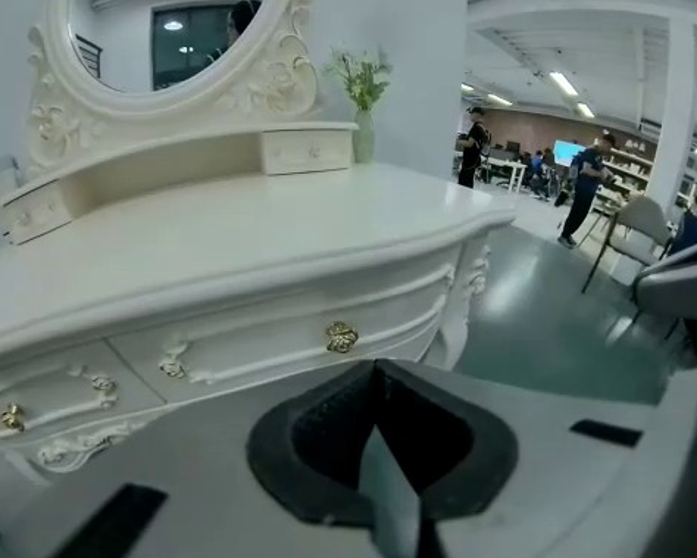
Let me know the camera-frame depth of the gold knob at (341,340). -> 212 mm
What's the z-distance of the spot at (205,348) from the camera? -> 170 mm
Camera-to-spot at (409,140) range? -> 586 mm
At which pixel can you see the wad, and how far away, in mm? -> This photo doesn't show any wad.
